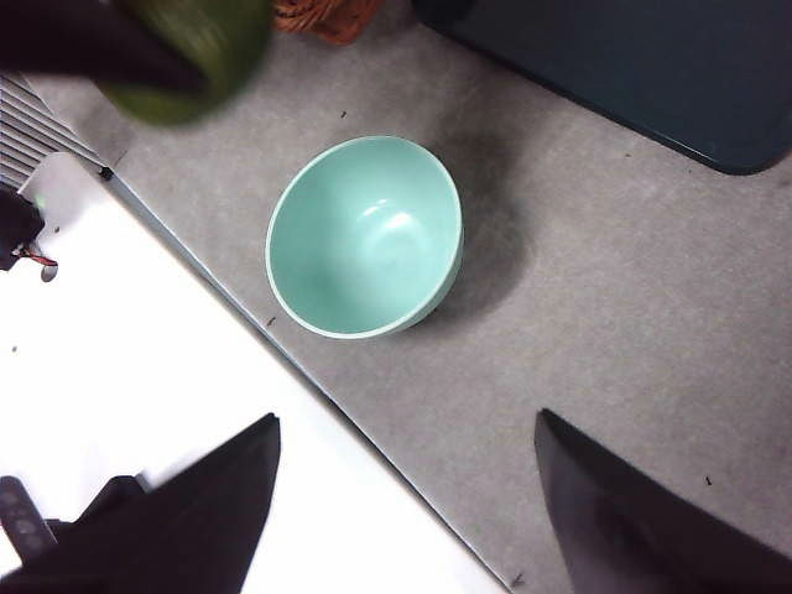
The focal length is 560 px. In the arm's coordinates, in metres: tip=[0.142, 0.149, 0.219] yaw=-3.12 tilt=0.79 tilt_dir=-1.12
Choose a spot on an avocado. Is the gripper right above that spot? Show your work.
Avocado: pixel (198, 56)
Going straight down, the gripper lands at: (547, 464)
Offset right in the image ≈ -0.045 m
Offset up in the image ≈ 0.090 m
Image right, in the arm's axes = (cos(yaw), sin(yaw)) = (cos(-3.12), sin(-3.12)) = (-1.000, -0.022)
Image up, in the arm's axes = (-sin(yaw), cos(yaw)) = (0.022, -1.000)
Move = offset right × image right + offset up × image up = -0.045 × (-1.000, -0.022) + 0.090 × (0.022, -1.000) = (0.047, -0.089) m
New position = tip + move = (0.142, 0.149) + (0.047, -0.089) = (0.189, 0.060) m
Length of the move = √(0.047² + (-0.089)²) = 0.101 m
Lined up (within 0.02 m)? 0.101 ≥ 0.02, so no
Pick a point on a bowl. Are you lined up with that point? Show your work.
Bowl: pixel (365, 239)
Going straight down, the gripper lands at: (547, 464)
Offset right in the image ≈ -0.104 m
Offset up in the image ≈ 0.140 m
Image right, in the arm's axes = (cos(yaw), sin(yaw)) = (cos(-3.12), sin(-3.12)) = (-1.000, -0.022)
Image up, in the arm's axes = (-sin(yaw), cos(yaw)) = (0.022, -1.000)
Move = offset right × image right + offset up × image up = -0.104 × (-1.000, -0.022) + 0.140 × (0.022, -1.000) = (0.107, -0.138) m
New position = tip + move = (0.142, 0.149) + (0.107, -0.138) = (0.249, 0.011) m
Length of the move = √(0.107² + (-0.138)²) = 0.175 m
Lined up (within 0.02 m)? 0.175 ≥ 0.02, so no
